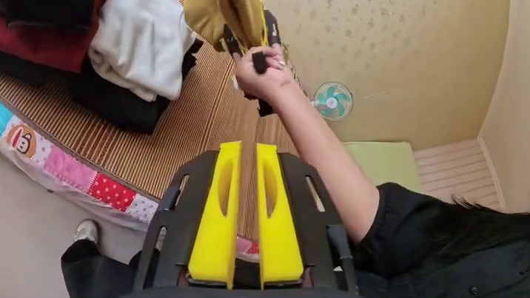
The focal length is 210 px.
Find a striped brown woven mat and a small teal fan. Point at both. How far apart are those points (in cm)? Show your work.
Striped brown woven mat: pixel (189, 134), depth ~ 63.1 cm
Small teal fan: pixel (333, 100), depth ~ 166.6 cm
Gap across the image ~ 96.1 cm
Depth gap = 166.6 - 63.1 = 103.5 cm
Distance = sqrt(gap across the image**2 + depth gap**2) = sqrt(96.1**2 + 103.5**2) = 141.2 cm
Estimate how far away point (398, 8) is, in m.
1.11
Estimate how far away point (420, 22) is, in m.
1.14
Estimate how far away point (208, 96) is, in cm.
73.8
